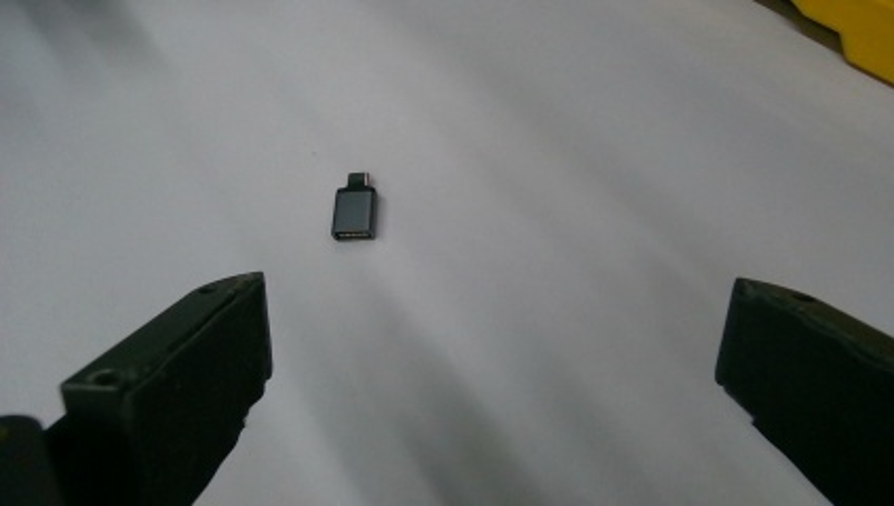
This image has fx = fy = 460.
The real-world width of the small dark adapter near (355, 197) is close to 0.5 inches.
